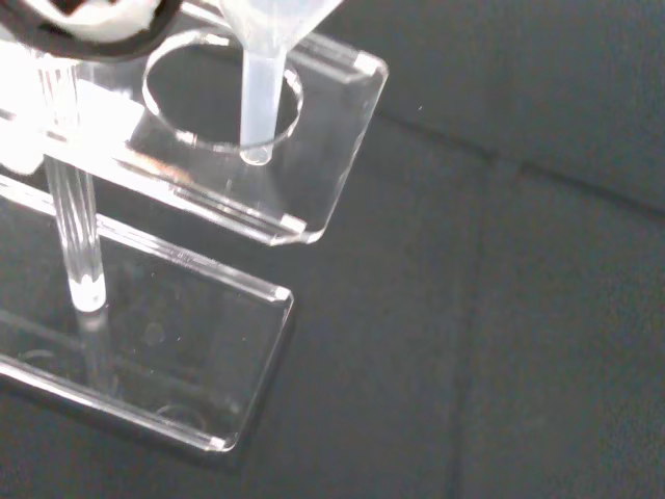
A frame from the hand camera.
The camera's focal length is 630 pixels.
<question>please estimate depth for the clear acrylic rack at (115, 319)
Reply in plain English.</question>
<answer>From the viewpoint of this photo, the clear acrylic rack at (115, 319) is 33.8 cm away.</answer>
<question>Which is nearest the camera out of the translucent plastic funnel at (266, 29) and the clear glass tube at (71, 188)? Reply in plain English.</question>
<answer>Between the translucent plastic funnel at (266, 29) and the clear glass tube at (71, 188), the one closer to the camera is the translucent plastic funnel.</answer>
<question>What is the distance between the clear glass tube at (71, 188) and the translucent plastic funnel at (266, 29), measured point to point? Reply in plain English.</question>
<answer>The straight-line distance between the clear glass tube at (71, 188) and the translucent plastic funnel at (266, 29) is 11.4 cm.</answer>
